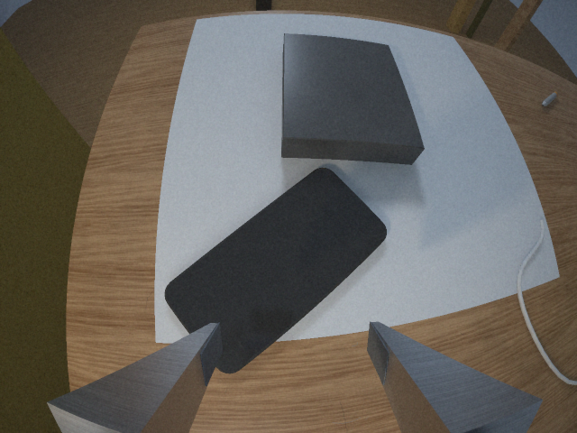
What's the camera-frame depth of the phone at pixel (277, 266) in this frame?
7.5 inches.

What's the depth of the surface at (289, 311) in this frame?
7.0 inches.

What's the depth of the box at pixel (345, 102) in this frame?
8.7 inches.

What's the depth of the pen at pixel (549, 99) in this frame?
12.0 inches.

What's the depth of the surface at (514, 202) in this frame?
9.1 inches.

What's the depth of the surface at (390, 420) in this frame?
6.3 inches.

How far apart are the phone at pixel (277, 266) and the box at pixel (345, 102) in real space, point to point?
5.7 inches.

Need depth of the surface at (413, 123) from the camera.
8.6 inches.

